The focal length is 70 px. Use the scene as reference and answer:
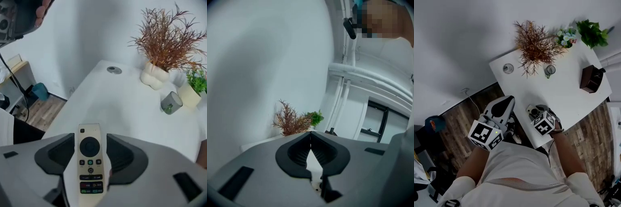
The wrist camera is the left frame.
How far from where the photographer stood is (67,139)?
0.08 meters

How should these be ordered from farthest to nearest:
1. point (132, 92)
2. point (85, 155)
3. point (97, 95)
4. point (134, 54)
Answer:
point (134, 54) → point (132, 92) → point (97, 95) → point (85, 155)

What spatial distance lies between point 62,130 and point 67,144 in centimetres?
6.4

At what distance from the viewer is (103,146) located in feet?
0.41

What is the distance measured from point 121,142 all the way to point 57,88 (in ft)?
3.39

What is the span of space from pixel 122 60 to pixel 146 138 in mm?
375

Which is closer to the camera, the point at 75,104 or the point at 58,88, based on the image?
the point at 75,104

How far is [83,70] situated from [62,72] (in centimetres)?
25.7

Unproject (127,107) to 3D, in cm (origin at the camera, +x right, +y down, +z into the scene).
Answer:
(6.5, 1.2, 18.8)

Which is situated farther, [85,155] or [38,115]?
[38,115]

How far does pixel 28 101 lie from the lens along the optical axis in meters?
0.96

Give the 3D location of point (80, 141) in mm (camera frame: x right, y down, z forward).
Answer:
(-39, 70, 110)

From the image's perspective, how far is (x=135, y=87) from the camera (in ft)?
0.80

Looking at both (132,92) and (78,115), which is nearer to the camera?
(78,115)

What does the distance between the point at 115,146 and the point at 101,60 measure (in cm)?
39.9

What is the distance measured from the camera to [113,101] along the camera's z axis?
7.62 inches

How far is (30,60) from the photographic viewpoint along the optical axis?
1.764 ft

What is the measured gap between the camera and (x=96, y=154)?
10.1cm

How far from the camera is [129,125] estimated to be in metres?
0.16

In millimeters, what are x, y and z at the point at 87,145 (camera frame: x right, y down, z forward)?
(-26, 74, 108)

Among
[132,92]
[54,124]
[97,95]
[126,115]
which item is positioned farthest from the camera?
[132,92]

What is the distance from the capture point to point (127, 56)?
12.77 inches

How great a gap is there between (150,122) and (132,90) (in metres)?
0.11
